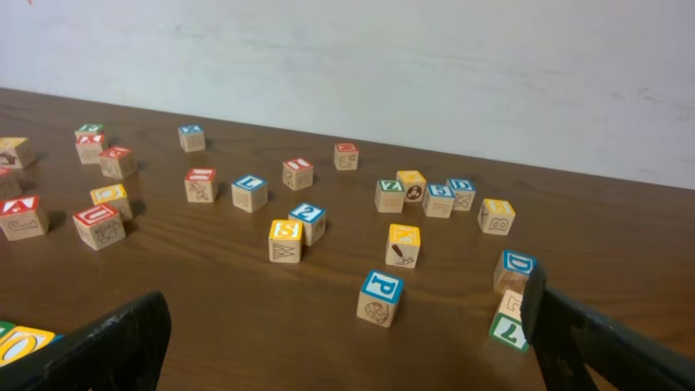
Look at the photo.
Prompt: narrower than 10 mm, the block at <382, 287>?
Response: No

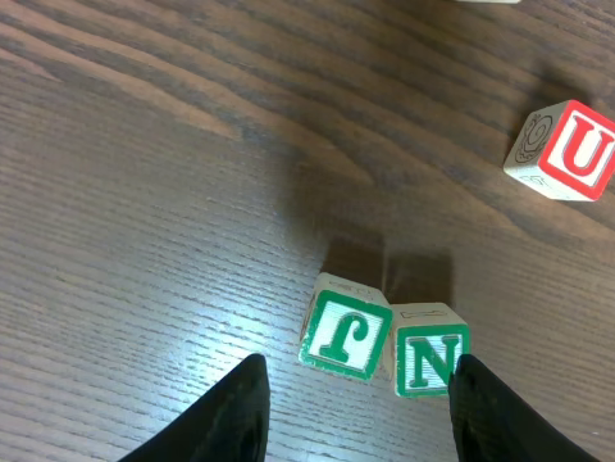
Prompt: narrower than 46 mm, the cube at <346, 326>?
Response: Yes

